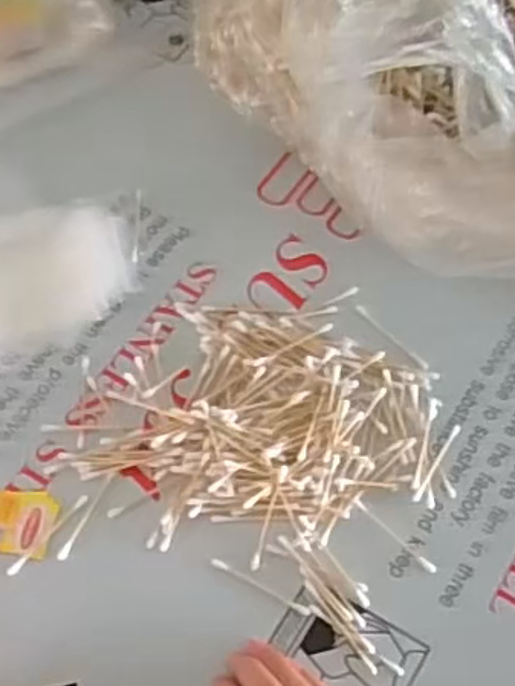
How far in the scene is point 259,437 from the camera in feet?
1.957

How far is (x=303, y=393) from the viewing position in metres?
0.619

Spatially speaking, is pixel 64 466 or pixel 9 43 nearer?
pixel 64 466

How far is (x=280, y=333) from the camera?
0.645 meters

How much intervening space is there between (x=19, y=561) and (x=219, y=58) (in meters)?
0.425

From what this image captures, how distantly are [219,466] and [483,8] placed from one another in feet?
1.036

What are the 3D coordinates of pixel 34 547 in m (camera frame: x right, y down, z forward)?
(-0.147, 0.134, 0.566)

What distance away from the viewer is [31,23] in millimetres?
762

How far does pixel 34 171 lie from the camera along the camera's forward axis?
0.726 m

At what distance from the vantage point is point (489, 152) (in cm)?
59.9

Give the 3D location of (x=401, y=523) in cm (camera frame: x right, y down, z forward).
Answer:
(9.7, 12.2, 58.6)

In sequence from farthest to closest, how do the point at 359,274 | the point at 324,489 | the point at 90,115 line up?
the point at 90,115, the point at 359,274, the point at 324,489

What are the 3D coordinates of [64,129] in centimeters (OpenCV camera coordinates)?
(-16.0, -17.6, 75.1)

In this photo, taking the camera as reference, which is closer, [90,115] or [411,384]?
[411,384]

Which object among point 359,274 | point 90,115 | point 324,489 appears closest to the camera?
point 324,489

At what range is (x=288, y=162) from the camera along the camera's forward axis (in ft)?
2.401

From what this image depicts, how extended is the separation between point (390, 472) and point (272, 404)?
0.311 feet

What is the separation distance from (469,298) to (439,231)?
3.95 inches

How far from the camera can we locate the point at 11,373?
2.064ft

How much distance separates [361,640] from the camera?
1.767ft

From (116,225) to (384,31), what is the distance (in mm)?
262

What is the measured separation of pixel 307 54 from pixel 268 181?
14.5cm

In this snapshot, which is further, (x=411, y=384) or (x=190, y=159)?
(x=190, y=159)
